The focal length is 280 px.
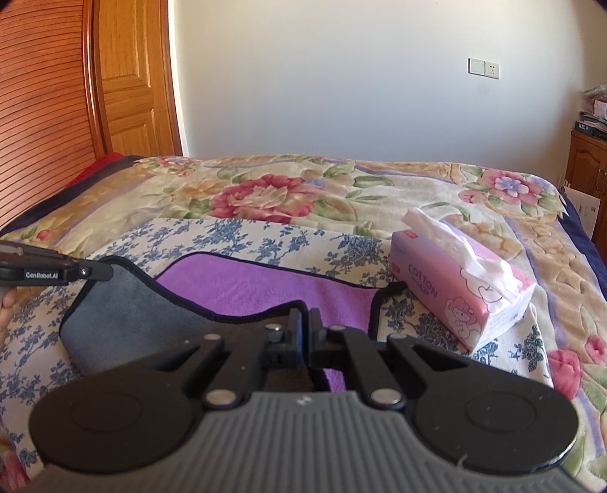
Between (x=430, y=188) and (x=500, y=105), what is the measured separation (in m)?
1.04

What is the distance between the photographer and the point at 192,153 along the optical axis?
74.71 inches

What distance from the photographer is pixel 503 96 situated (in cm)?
101.6

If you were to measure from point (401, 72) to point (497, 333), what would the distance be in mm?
1412

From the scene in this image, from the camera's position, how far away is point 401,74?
1188 mm

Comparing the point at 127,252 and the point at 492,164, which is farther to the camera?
the point at 492,164

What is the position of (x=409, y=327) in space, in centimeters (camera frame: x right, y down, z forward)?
(10.5, 7.9, 26.0)

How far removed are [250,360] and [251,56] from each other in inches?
70.49

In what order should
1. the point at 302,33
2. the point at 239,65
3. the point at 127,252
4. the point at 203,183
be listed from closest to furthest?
the point at 127,252 → the point at 203,183 → the point at 302,33 → the point at 239,65

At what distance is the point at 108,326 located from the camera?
0.616 feet

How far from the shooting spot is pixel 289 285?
321mm

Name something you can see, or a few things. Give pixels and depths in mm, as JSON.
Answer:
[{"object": "wooden door", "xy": [129, 76], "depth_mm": 1242}, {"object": "pink tissue pack", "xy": [463, 288], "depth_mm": 219}, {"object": "bed", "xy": [278, 237], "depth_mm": 430}]

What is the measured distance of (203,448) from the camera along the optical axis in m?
0.04

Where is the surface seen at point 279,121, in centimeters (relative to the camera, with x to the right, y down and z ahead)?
(-15.1, -75.8, 156.0)

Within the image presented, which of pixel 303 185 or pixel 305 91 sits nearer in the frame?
pixel 303 185

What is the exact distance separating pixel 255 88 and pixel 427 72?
39.22 inches

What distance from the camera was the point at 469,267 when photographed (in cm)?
21.3

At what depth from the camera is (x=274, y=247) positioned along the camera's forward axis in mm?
409
